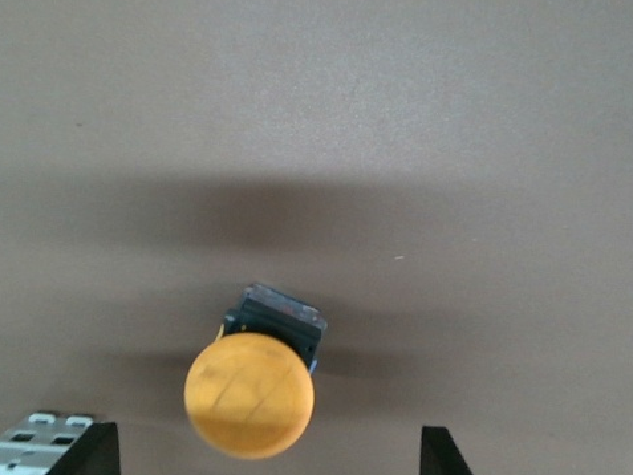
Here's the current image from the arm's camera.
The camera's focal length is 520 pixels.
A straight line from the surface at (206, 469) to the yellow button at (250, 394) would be 11.4 centimetres long.
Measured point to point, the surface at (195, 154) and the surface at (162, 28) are 5.2 centimetres apart.
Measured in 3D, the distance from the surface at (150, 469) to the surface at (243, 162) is 15.1 centimetres.
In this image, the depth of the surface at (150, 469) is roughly 23.9 centimetres.
